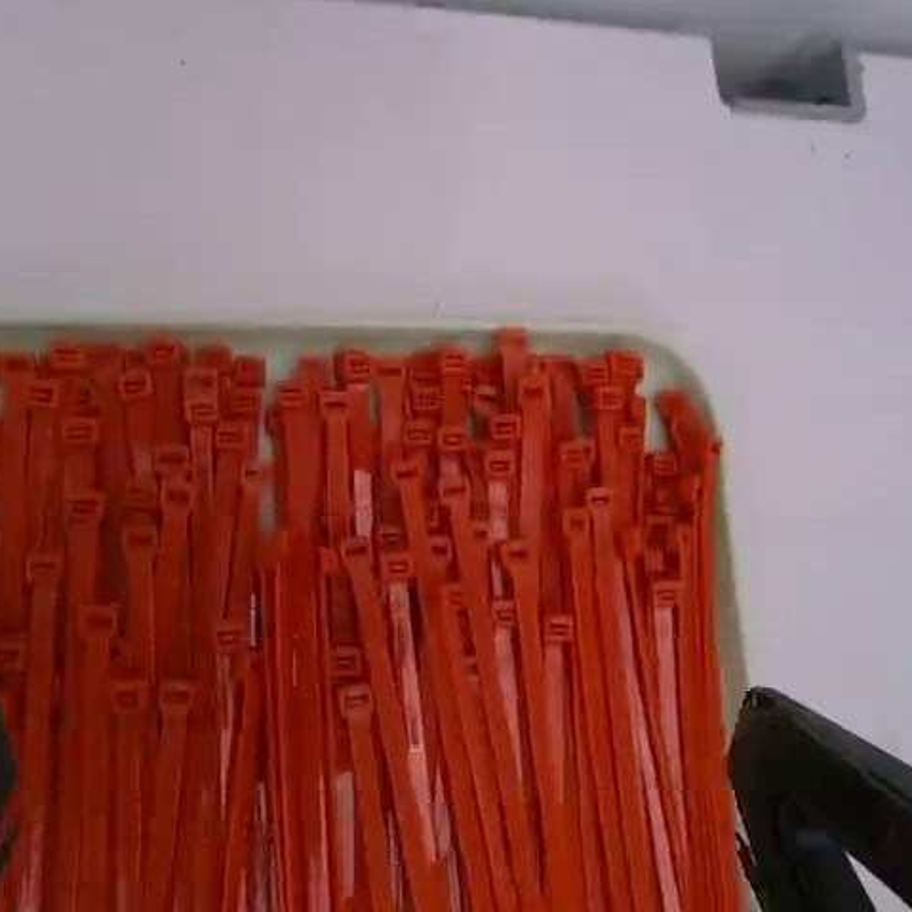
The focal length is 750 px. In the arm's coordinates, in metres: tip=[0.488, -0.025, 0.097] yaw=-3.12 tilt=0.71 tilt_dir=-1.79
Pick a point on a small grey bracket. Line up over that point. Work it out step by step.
Small grey bracket: pixel (785, 75)
Spot straight below the gripper: (293, 680)
Error right in the image ≈ 0.197 m
Error up in the image ≈ 0.232 m
Image right, in the arm's axes = (cos(yaw), sin(yaw)) = (cos(-3.12), sin(-3.12)) = (-1.000, -0.022)
Image up, in the arm's axes = (-sin(yaw), cos(yaw)) = (0.022, -1.000)
Move = error right × image right + error up × image up = 0.197 × (-1.000, -0.022) + 0.232 × (0.022, -1.000) = (-0.192, -0.236) m
Target = tip + move = (0.488, -0.025) + (-0.192, -0.236) = (0.296, -0.261) m
Distance to move = √((-0.192)² + (-0.236)²) = 0.304 m
Lined up before the move (within 0.02 m)? 0.304 ≥ 0.02, so no
